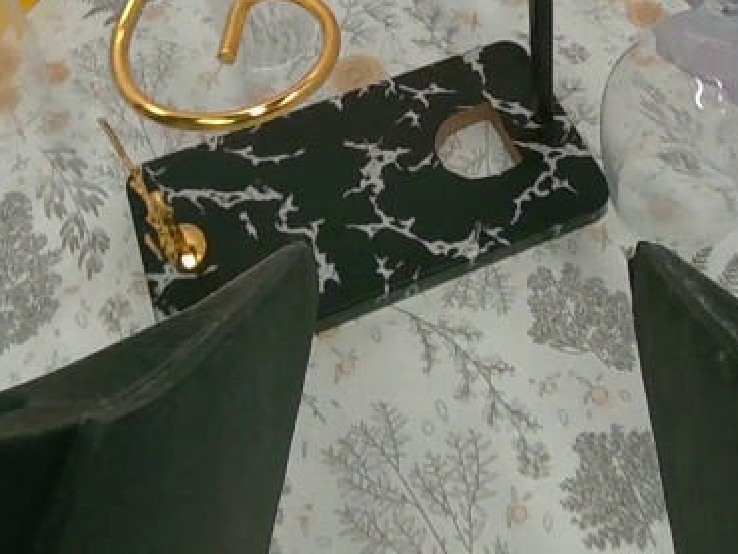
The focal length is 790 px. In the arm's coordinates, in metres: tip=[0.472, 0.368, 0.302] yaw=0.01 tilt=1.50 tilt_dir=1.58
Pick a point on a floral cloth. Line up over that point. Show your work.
Floral cloth: pixel (476, 492)
Going straight down, the gripper lands at: (478, 543)
Error right in the image ≈ -0.002 m
Error up in the image ≈ 0.023 m
Image right, in the arm's axes = (cos(yaw), sin(yaw)) = (cos(0.01), sin(0.01)) = (1.000, 0.010)
Image up, in the arm's axes = (-sin(yaw), cos(yaw)) = (-0.010, 1.000)
Move = error right · image right + error up · image up = -0.002 · (1.000, 0.010) + 0.023 · (-0.010, 1.000) = (-0.002, 0.023) m
New position = tip + move = (0.472, 0.368) + (-0.002, 0.023) = (0.470, 0.391) m
Distance to move = √((-0.002)² + 0.023²) = 0.023 m
Lined up to begin with (within 0.02 m)? 0.023 ≥ 0.02, so no
